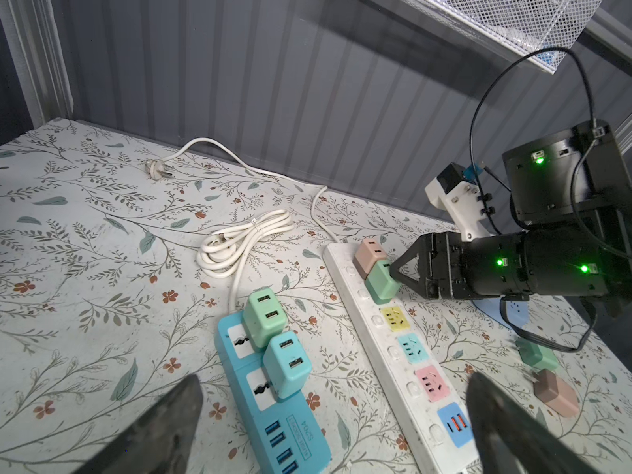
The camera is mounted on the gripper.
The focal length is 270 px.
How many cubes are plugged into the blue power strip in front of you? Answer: Two cubes
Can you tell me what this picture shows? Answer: A black robotic gripper reaches in over a floral-patterned surface toward a white power strip holding coloured cubes, with a blue power strip and a white cord nearby.
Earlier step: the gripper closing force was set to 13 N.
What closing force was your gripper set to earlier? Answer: My gripper's closing force was set to 13 N.
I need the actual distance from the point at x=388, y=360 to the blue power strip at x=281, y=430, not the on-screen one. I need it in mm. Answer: 140
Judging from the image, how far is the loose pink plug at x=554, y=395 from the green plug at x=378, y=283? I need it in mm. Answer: 293
